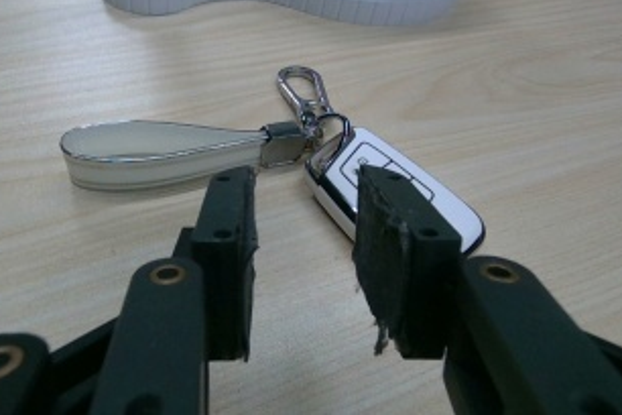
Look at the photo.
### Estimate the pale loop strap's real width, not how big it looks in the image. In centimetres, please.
2.0cm.

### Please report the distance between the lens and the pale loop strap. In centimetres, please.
15.3cm.

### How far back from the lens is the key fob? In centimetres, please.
16.2cm.

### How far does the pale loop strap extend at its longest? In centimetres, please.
8.6cm.

